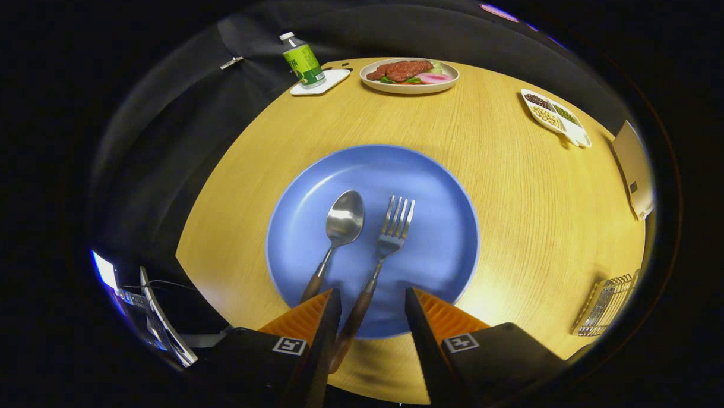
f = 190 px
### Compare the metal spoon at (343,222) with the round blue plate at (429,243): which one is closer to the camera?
the round blue plate

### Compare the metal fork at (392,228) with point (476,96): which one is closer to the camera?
the metal fork at (392,228)

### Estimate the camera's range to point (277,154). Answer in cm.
28.4 cm

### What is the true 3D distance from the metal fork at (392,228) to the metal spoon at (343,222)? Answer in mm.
48 mm

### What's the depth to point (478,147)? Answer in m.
0.209 m

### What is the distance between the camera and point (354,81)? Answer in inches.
14.2 in

